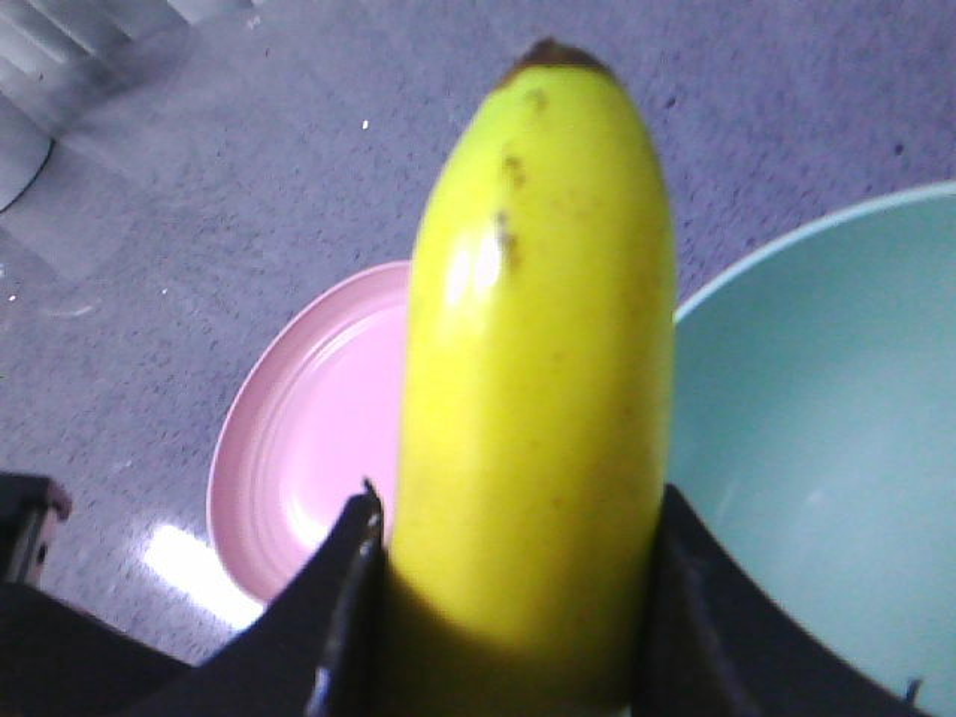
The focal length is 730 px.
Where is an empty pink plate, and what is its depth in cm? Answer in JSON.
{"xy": [299, 448], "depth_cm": 44.0}
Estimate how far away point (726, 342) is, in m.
0.235
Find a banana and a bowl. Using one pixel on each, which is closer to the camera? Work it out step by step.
Banana: pixel (538, 374), depth ≈ 8.0 cm
Bowl: pixel (837, 433), depth ≈ 24.9 cm
Compare the depths: 8.0 < 24.9
Closer: banana
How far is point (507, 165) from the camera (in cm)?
8.5
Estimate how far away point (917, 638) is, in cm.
23.0
